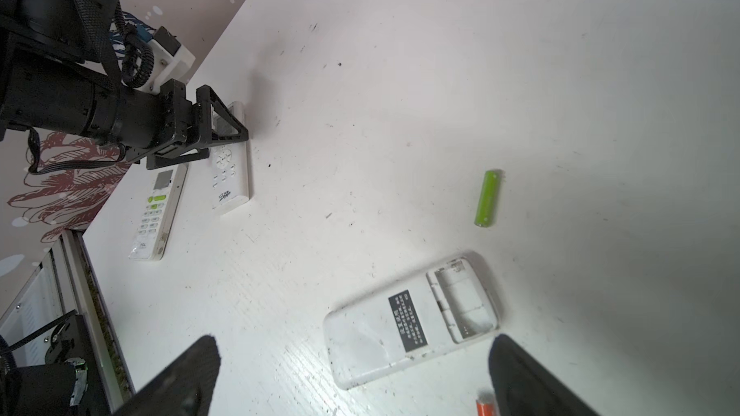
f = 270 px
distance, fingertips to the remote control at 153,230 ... 40.2 cm
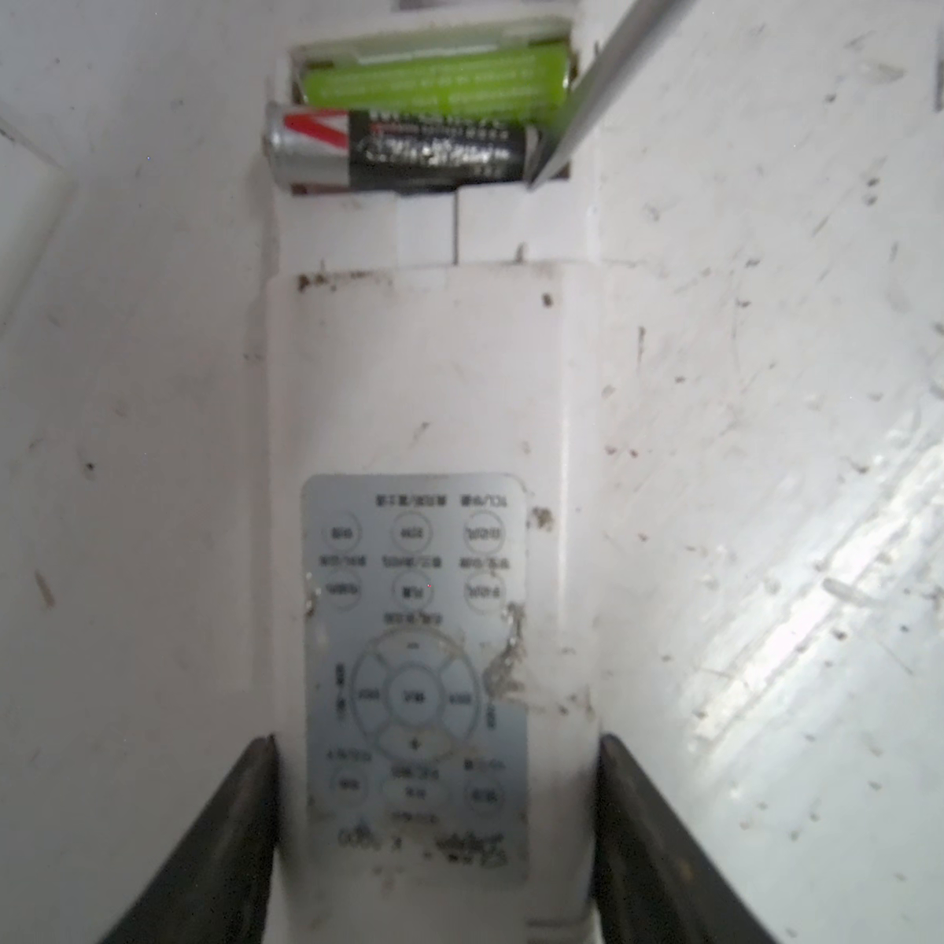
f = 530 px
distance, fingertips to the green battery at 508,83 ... 10.7 cm
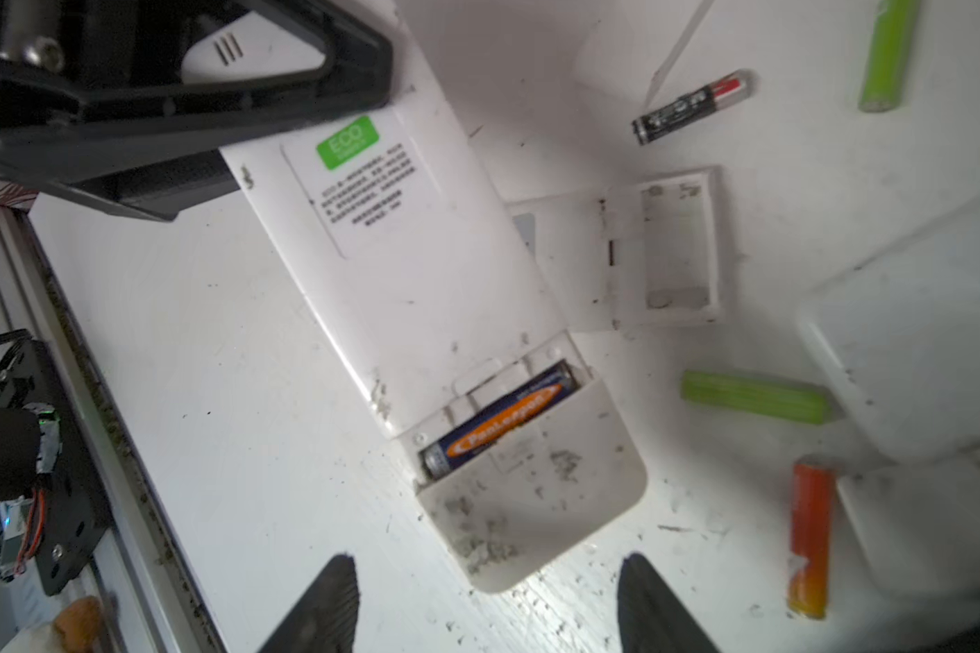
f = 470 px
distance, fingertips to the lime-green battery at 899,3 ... 21.5 cm
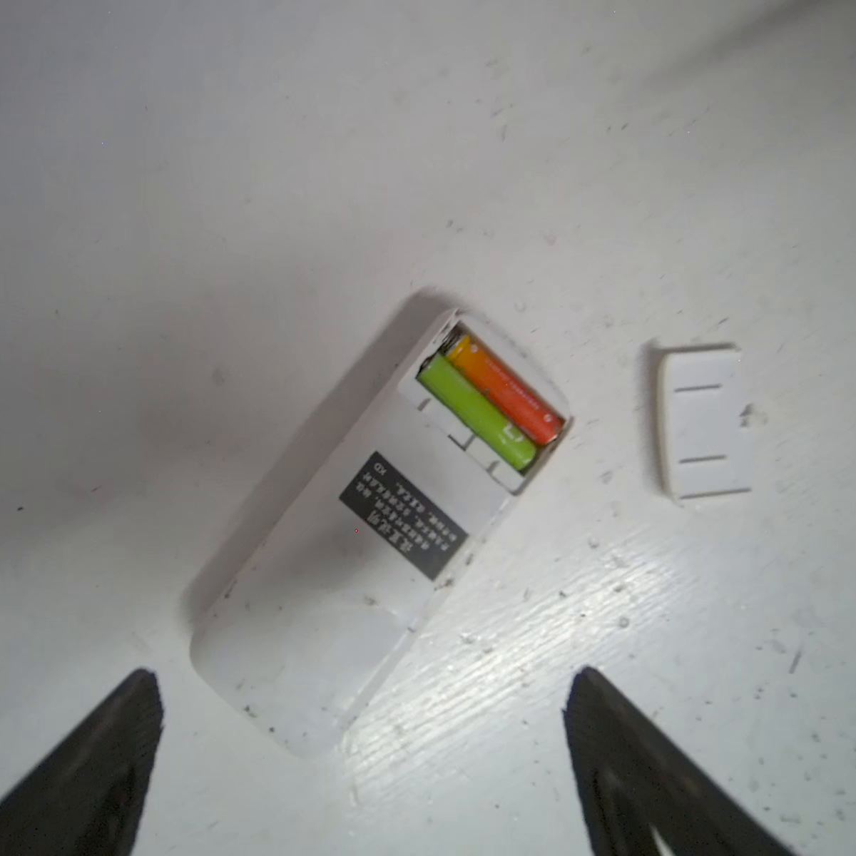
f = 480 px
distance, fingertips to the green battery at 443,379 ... 8.6 cm
